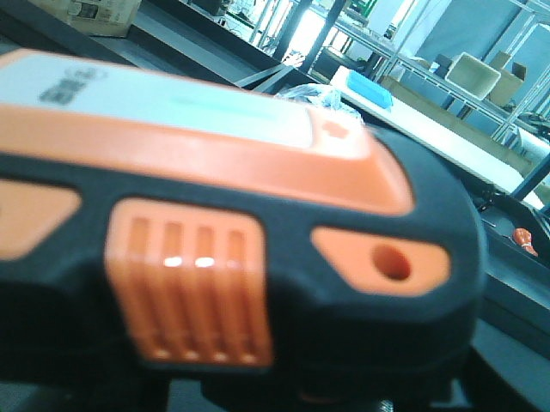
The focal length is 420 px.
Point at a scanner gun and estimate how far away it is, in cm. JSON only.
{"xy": [241, 232], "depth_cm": 5.7}
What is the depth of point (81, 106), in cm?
7.0
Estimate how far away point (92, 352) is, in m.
0.06
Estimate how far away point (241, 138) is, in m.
0.07
